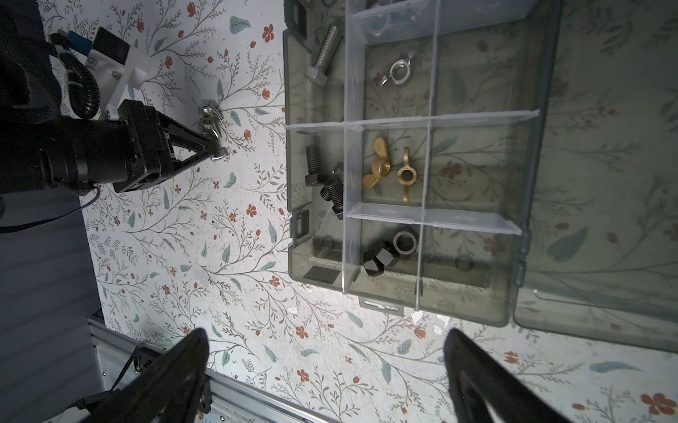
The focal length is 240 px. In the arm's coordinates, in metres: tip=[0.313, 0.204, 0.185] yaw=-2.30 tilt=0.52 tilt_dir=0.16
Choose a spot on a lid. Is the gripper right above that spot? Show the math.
Lid: pixel (605, 183)
Going straight down, the gripper lands at: (392, 233)
Offset right in the picture ≈ 0.157 m
Offset up in the picture ≈ 0.053 m
Picture right, in the arm's axes = (cos(yaw), sin(yaw)) = (cos(-2.30), sin(-2.30)) = (-0.666, -0.746)
Picture up, in the arm's axes = (-sin(yaw), cos(yaw)) = (0.746, -0.666)
Move = offset right × picture right + offset up × picture up = 0.157 × (-0.666, -0.746) + 0.053 × (0.746, -0.666) = (-0.065, -0.152) m
New position = tip + move = (0.313, 0.204) + (-0.065, -0.152) = (0.248, 0.052) m
Length of the move = √((-0.065)² + (-0.152)²) = 0.165 m
Lined up (within 0.02 m)? 0.165 ≥ 0.02, so no
